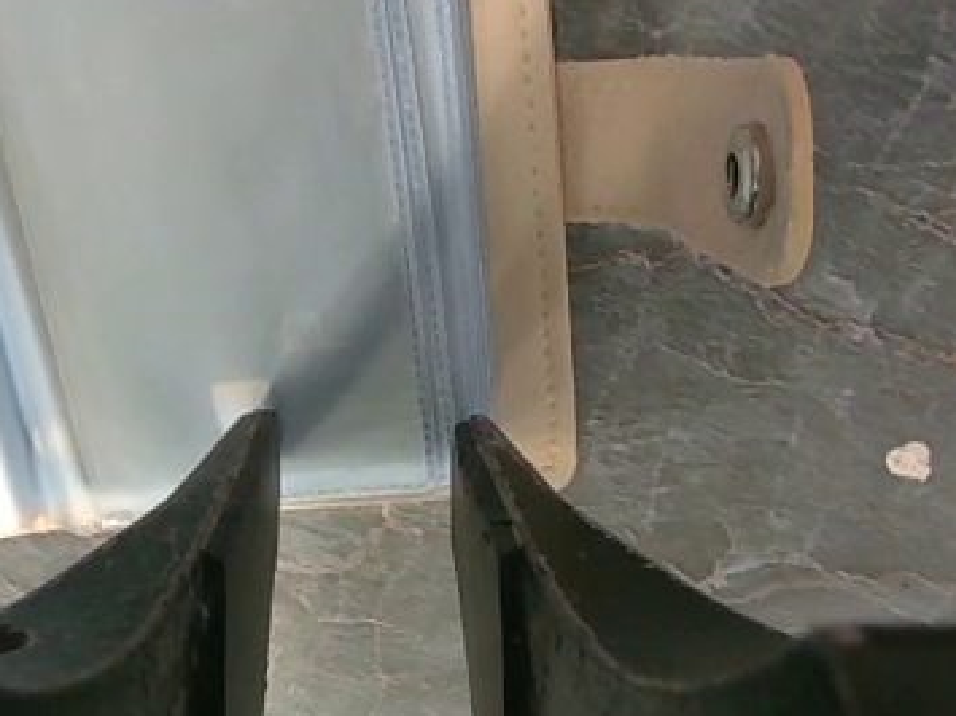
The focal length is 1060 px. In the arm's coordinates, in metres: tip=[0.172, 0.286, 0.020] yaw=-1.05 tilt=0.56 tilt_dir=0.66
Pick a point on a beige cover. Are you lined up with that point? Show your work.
Beige cover: at (626, 152)
Where the gripper would land: (366, 423)
Offset right in the picture: about 0.035 m
Offset up in the picture: about 0.041 m
Picture right, in the arm's axes = (cos(yaw), sin(yaw)) = (cos(-1.05), sin(-1.05)) = (0.498, -0.867)
Picture up, in the arm's axes = (-sin(yaw), cos(yaw)) = (0.867, 0.498)
Move = offset right * picture right + offset up * picture up = 0.035 * (0.498, -0.867) + 0.041 * (0.867, 0.498) = (0.053, -0.010) m
Goal = tip + move = (0.172, 0.286) + (0.053, -0.010) = (0.225, 0.276) m
Length of the move = sqrt(0.053^2 + (-0.010)^2) = 0.054 m
Lined up (within 0.02 m)? 0.054 >= 0.02, so no
